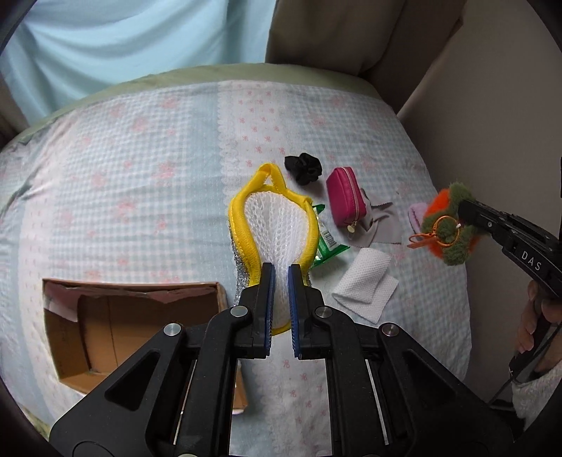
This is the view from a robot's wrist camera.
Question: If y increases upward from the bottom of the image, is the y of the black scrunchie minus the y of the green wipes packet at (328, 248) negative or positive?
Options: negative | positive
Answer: positive

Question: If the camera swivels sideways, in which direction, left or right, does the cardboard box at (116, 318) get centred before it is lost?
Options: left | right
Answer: left

